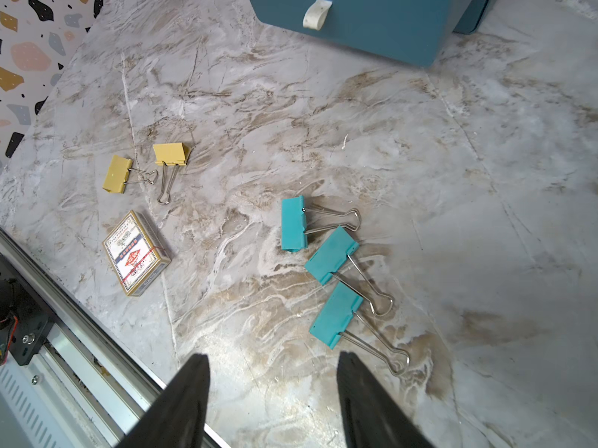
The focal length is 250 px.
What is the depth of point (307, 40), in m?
0.333
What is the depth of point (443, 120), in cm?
25.0
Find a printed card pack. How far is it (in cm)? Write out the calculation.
Location: (137, 251)
Edge pixels: (121, 220), (150, 283)
Size in the image = sqrt((150 - 121)^2 + (283 - 220)^2) = 69 px
True size: about 9.1 cm
Depth = focal length * true size / size in the image = 250 * 9.1 / 69 = 33.0 cm
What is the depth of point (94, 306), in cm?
33.0
